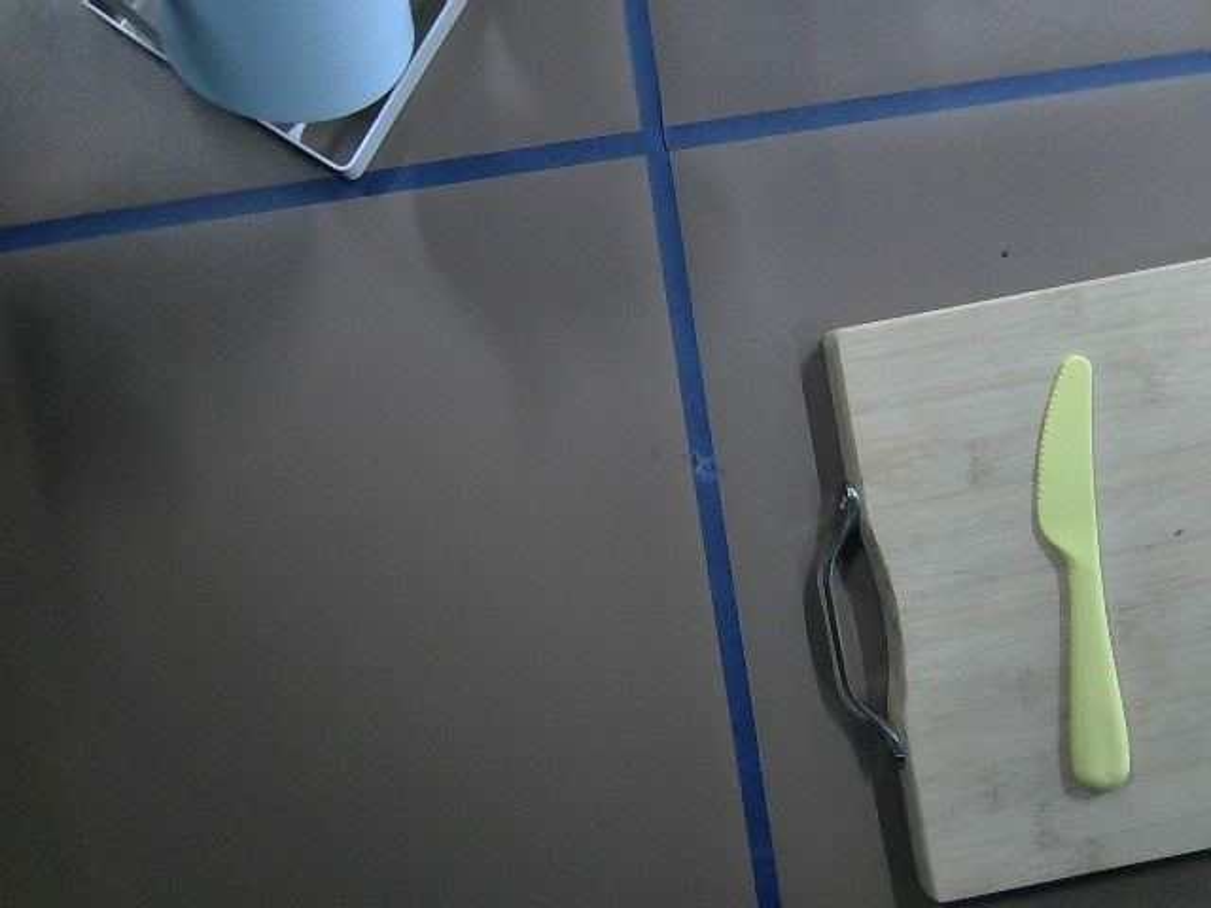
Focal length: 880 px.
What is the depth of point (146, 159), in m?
0.352
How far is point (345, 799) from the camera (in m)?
0.359
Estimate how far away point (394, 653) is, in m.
0.359
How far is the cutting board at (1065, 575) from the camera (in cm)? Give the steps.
True span ≈ 23.4 cm
Edges: (1016, 298), (1117, 865)
Apparent span = sqrt((1117 - 1016)^2 + (865 - 298)^2) = 576 px
Distance = focal length * true span / apparent span = 880 * 23.4 / 576 = 35.8 cm
